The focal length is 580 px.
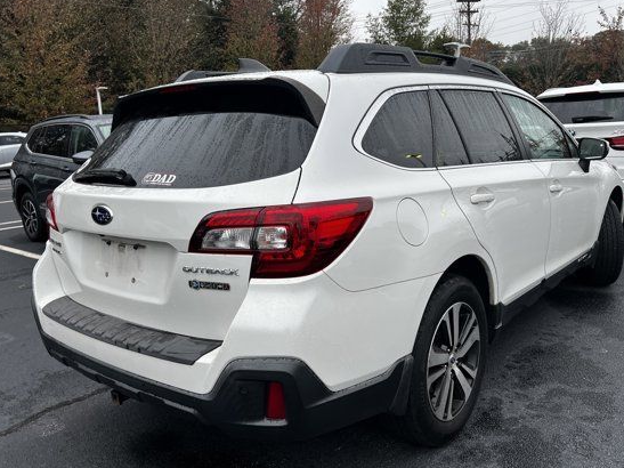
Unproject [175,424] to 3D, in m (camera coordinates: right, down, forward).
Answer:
(-0.72, 1.00, 3.09)

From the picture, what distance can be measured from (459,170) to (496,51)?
5349 cm

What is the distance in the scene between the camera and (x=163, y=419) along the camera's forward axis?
3.14 meters

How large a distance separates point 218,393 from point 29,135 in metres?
7.57

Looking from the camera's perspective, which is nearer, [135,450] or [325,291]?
[325,291]

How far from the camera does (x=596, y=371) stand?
137 inches

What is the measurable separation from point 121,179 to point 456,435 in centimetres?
196

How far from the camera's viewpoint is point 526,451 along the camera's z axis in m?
2.67

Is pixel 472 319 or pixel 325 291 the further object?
pixel 472 319

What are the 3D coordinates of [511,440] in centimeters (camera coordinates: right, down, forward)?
(96, 99, 277)

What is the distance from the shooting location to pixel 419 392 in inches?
96.9

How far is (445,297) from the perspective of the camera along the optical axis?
253 centimetres

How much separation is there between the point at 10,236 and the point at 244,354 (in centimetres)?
788

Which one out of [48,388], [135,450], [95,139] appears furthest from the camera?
[95,139]

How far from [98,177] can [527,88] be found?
4036cm

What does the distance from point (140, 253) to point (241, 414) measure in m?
0.79

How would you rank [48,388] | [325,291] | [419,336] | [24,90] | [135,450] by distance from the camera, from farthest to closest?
[24,90] > [48,388] > [135,450] > [419,336] > [325,291]

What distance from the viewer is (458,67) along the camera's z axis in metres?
3.29

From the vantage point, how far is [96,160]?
9.73 feet

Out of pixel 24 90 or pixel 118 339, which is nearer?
pixel 118 339

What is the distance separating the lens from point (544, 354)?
378cm

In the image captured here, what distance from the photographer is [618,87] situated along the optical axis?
267 inches

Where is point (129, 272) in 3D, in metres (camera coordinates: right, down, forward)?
(-0.75, 0.16, 2.43)
